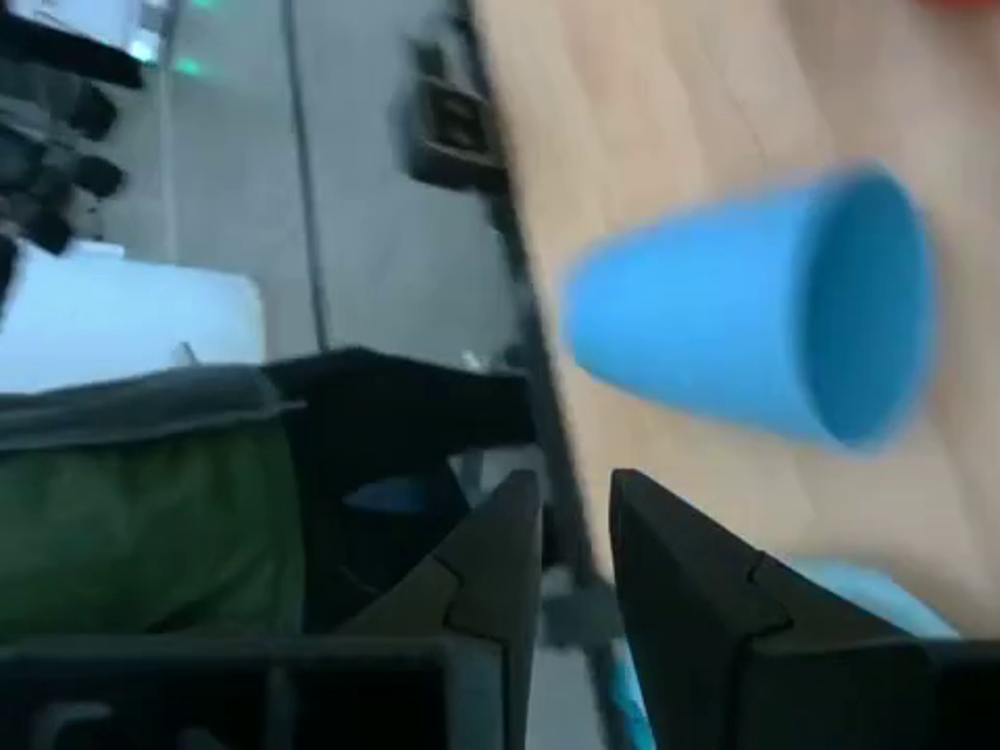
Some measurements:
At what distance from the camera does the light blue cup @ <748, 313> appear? 16.9 centimetres
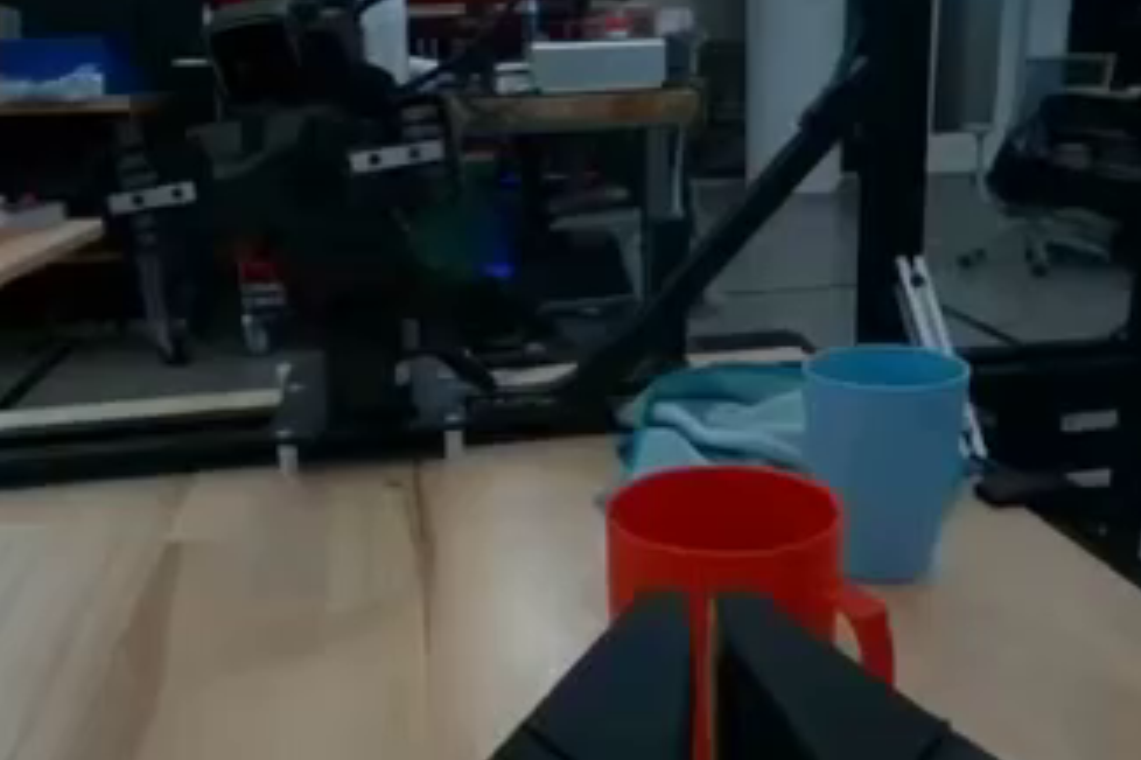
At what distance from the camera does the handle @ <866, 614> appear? 36.1 centimetres
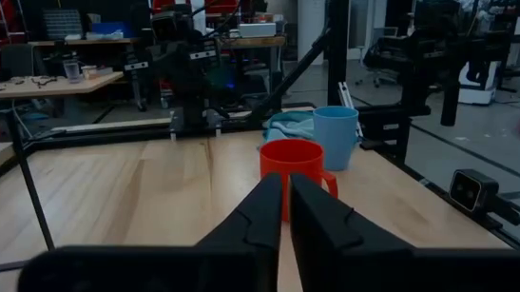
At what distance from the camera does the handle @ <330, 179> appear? 36.1 centimetres
